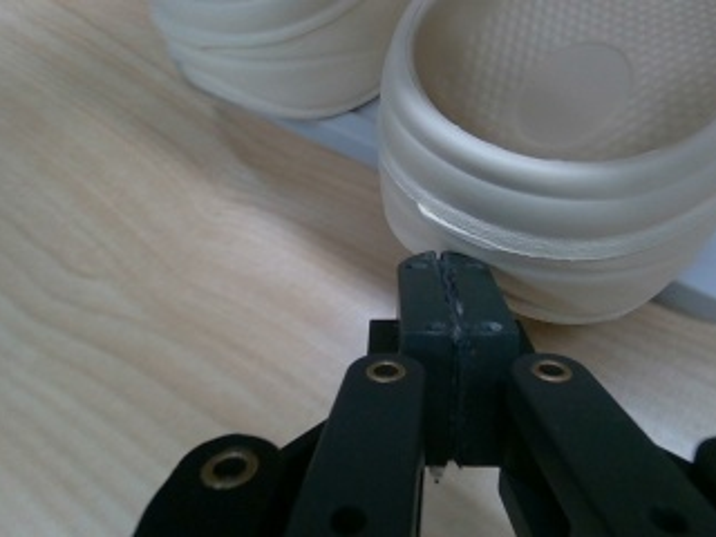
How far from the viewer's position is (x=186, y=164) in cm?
18.8

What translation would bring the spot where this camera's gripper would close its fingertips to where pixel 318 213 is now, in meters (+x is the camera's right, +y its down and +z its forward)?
(-0.031, -0.025, 0.056)

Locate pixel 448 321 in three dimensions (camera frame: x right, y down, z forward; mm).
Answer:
(15, 9, 81)

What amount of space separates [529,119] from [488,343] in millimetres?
58

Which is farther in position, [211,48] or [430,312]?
[211,48]

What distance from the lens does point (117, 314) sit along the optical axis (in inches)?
6.50

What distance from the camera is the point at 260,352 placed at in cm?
14.9

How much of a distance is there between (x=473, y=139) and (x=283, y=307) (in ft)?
0.290

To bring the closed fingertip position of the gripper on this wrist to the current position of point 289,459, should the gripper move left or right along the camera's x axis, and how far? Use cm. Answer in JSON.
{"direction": "left", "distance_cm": 2.7}

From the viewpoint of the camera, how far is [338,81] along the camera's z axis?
156mm

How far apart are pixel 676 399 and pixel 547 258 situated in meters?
0.066

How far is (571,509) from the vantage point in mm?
51

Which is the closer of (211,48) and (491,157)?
(491,157)

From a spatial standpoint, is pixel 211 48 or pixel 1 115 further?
pixel 1 115

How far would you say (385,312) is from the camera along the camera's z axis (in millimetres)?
147

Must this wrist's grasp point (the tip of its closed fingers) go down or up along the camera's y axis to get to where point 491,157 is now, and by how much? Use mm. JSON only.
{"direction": "up", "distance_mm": 26}

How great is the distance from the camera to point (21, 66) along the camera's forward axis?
235 mm

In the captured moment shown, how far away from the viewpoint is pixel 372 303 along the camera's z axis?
149mm

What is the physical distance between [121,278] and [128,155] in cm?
5.5

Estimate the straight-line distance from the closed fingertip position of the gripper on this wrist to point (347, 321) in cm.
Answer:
4.3

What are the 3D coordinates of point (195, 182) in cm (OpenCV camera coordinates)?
(-5.9, -3.2, 18.4)

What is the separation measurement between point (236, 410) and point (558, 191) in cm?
10.5

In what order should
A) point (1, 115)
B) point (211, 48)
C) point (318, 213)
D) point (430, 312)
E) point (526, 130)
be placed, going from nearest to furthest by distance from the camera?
point (430, 312), point (526, 130), point (211, 48), point (318, 213), point (1, 115)

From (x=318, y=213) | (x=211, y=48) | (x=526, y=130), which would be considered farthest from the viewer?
(x=318, y=213)

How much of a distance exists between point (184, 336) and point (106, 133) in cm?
10.1

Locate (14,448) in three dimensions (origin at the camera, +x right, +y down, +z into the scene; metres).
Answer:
(-0.100, 0.053, 0.151)

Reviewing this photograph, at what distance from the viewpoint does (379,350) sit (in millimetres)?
89
